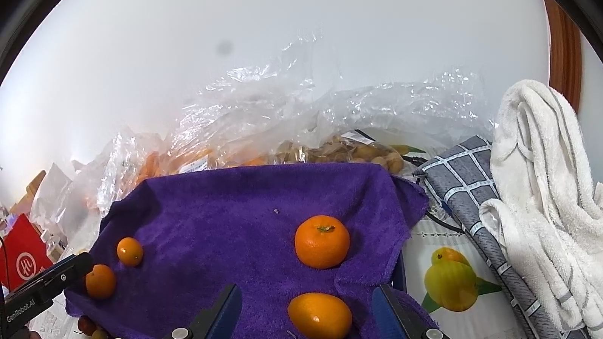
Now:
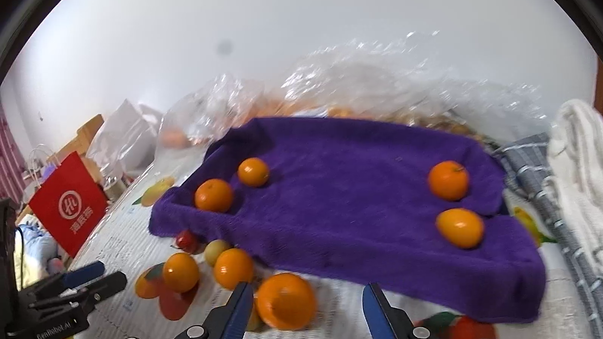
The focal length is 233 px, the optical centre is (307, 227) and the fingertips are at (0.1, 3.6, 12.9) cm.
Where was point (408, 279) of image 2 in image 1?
out of view
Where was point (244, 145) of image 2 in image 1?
[131, 216]
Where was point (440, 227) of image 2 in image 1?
[293, 319]
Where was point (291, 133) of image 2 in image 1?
[174, 194]
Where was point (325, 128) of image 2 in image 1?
[203, 184]
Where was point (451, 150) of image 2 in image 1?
[345, 187]
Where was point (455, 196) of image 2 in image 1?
[327, 264]
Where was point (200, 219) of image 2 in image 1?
[87, 309]
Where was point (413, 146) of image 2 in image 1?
[296, 190]
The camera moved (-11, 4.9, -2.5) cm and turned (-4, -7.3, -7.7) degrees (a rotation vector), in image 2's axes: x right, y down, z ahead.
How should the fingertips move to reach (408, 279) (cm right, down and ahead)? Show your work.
Match in image 1: out of view, so can't triangulate
Depth by eye ≈ 14.7 cm
Right of the camera ≈ 6.9 cm
Down from the camera ≈ 3.5 cm
From the fingertips = (right, down, depth) − fingertips = (6.9, 3.5, 14.7) − (0.1, 3.6, 12.9) = (6.8, -0.1, 1.8) cm
Would closing now pinch that exact spot? no
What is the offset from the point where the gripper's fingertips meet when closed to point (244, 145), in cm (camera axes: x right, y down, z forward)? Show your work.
Match in image 1: (131, 216)
Lens distortion: too large to triangulate
Depth by eye ≈ 29.5 cm
Right of the camera ≈ -8.5 cm
Down from the camera ≈ -11.1 cm
From the fingertips = (right, down, depth) − fingertips = (-8.5, -11.1, 29.5) − (0.1, 3.6, 12.9) = (-8.6, -14.7, 16.6) cm
Would closing now pinch that exact spot? no
